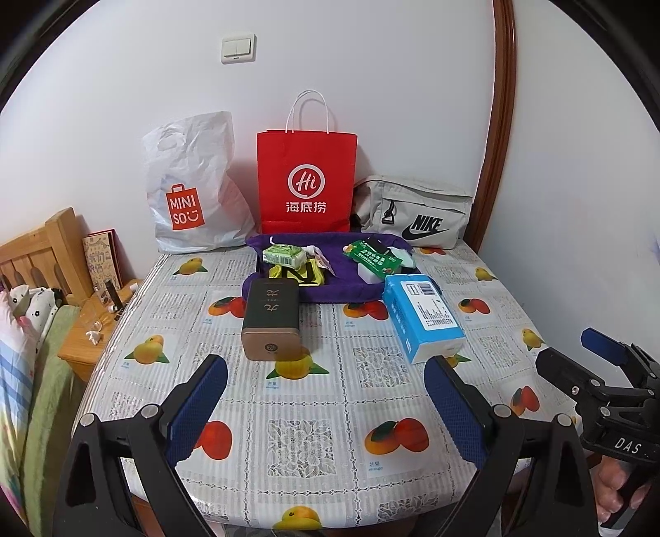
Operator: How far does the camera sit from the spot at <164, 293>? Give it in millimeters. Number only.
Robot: 447
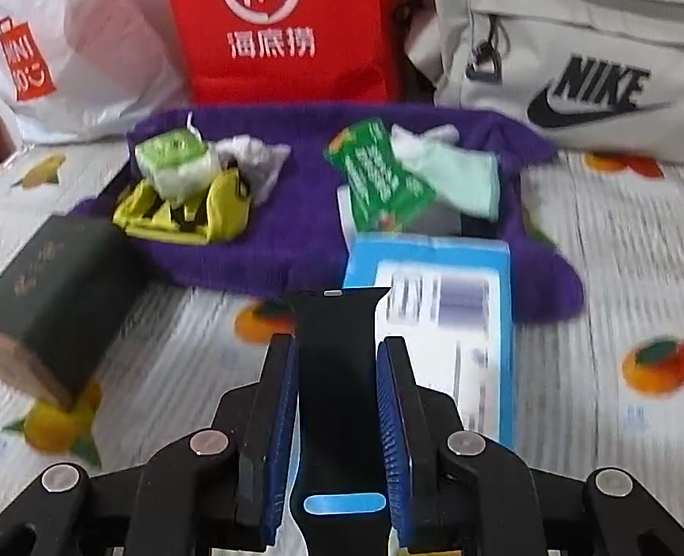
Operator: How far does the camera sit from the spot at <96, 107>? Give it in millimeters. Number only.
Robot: 472
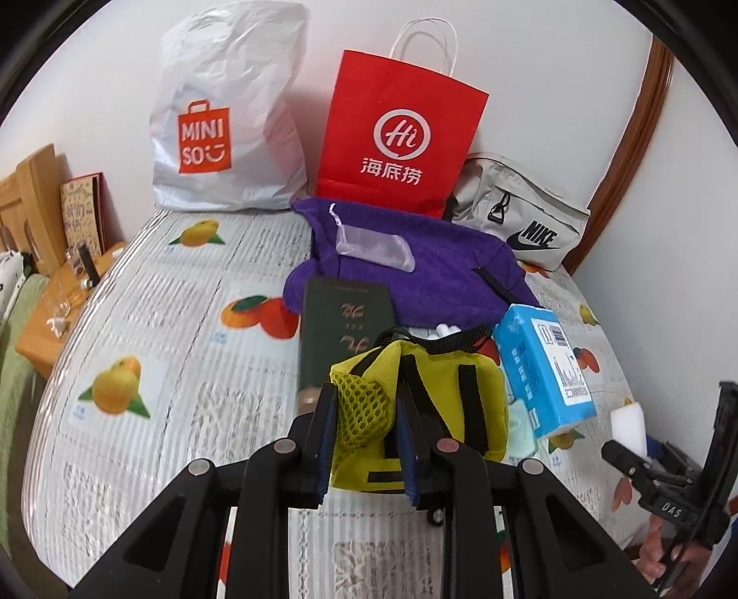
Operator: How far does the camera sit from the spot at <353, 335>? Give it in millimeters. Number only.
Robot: 216
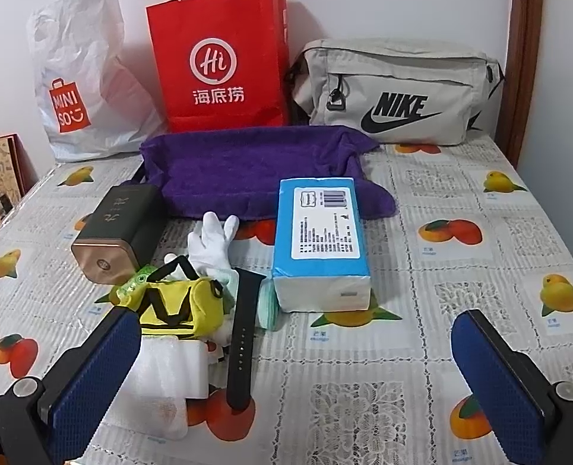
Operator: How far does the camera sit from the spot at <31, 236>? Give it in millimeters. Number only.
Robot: 479
